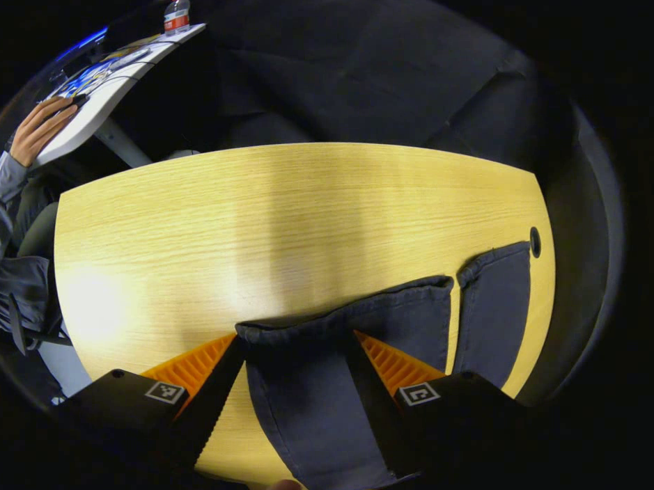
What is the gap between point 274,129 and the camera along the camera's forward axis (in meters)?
0.763

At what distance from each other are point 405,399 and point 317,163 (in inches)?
7.64

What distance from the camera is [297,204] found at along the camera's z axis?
174 millimetres

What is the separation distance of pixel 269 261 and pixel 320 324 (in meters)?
0.068

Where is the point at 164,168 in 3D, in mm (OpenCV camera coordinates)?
(-141, -79, 147)

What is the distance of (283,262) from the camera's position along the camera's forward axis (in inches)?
6.62

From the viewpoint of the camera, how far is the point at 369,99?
1.727ft

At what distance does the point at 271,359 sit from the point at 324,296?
0.073 metres

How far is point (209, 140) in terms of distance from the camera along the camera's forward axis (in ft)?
2.689

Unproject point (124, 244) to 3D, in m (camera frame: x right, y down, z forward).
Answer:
(-0.173, -0.001, 0.133)

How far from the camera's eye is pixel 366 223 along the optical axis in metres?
0.188

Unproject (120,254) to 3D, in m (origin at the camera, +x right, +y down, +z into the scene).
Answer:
(-0.177, 0.008, 0.132)

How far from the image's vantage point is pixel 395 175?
0.201 meters

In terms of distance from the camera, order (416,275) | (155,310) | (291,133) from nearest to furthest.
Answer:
(155,310), (416,275), (291,133)

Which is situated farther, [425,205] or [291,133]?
[291,133]

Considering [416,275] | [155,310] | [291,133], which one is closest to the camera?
[155,310]

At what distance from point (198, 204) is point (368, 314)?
0.172 meters

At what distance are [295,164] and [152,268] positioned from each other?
0.157 m

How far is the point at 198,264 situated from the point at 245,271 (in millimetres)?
39

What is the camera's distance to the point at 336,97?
0.547m

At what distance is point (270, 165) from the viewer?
17.2 cm

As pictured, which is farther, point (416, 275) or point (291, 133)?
point (291, 133)
